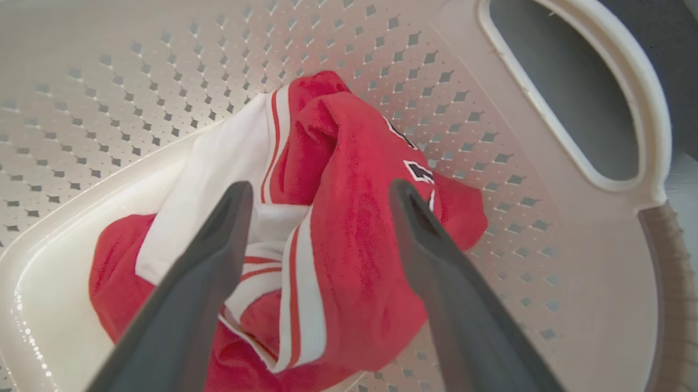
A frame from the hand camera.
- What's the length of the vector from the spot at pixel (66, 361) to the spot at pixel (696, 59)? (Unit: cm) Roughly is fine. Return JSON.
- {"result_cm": 46}
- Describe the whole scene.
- A camera looks down into a pale plastic basket with small holes in its sides and a handle opening at the upper right. A crumpled red fabric item with white sections and stripes lies inside. Two dark, blurry gripper fingers reach in from the bottom of the view.
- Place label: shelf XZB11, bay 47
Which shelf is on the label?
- Shelf XZB11
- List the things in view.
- Red and white fabric, pale basket, gripper fingers
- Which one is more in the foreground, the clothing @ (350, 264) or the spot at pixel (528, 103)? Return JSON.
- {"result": "clothing @ (350, 264)"}
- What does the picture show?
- A crumpled red and white piece of fabric lies in a pale plastic basket, with two dark gripper fingers above it.
